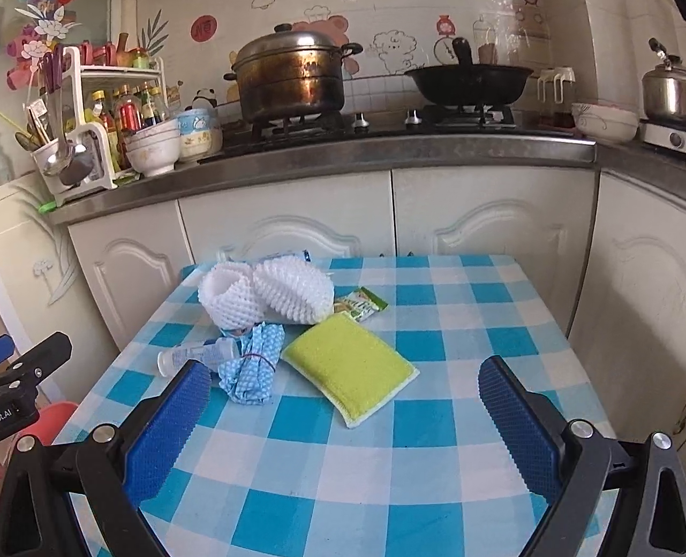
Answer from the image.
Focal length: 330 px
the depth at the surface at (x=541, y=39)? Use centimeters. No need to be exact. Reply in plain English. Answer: It's roughly 73 centimetres from the lens.
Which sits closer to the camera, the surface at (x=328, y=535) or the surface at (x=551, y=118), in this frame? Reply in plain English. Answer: The closer one is the surface at (x=328, y=535).
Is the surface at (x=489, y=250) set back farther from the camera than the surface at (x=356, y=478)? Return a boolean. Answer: True
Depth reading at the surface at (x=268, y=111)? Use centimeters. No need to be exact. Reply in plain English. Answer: Looks like 64 centimetres.
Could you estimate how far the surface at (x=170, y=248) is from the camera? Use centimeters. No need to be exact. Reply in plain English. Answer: Maybe 63 centimetres.
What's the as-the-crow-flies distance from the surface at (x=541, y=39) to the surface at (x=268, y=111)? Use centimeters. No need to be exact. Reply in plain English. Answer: Roughly 94 centimetres in a straight line.
